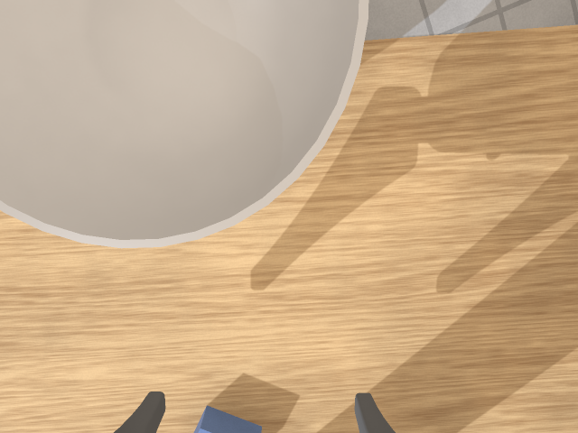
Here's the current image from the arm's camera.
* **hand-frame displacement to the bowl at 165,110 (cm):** left: 4.1, then up: 12.4, then forward: 2.8
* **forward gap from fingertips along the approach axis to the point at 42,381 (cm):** 3.4
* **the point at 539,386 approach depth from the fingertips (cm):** 3.3
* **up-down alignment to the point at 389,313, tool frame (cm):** up: 2.5
